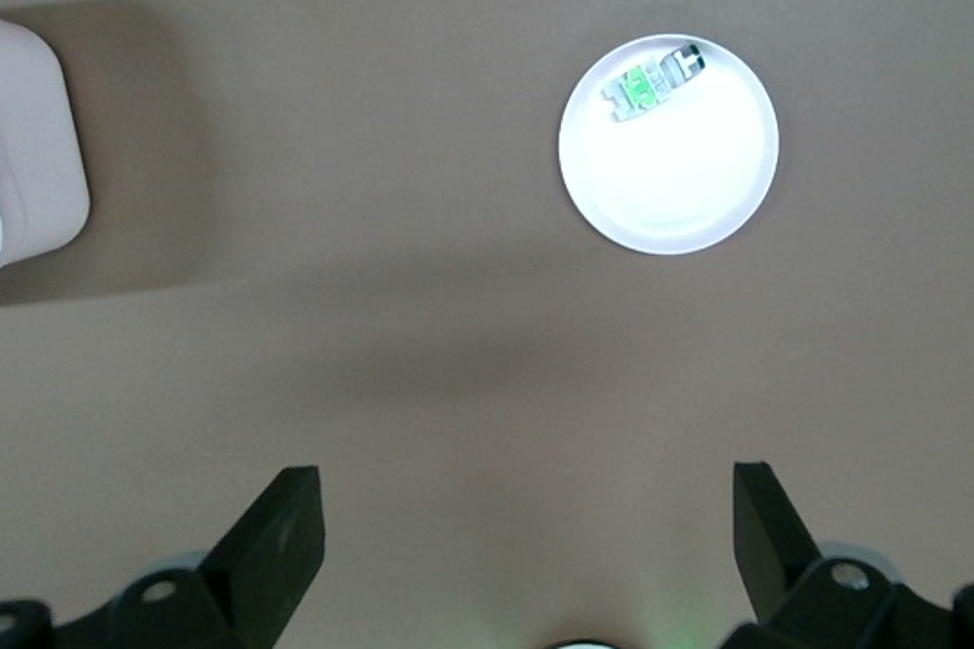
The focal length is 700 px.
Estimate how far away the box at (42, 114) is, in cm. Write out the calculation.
Actual size ≈ 18.2 cm
Endpoints: (42, 38), (42, 253)
Apparent size = 253 − 38 = 215 px
Depth = focal length × actual size / apparent size = 700 × 18.2 / 215 = 59.3 cm
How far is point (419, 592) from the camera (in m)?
0.67
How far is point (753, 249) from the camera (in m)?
0.61
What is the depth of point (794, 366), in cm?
62.8
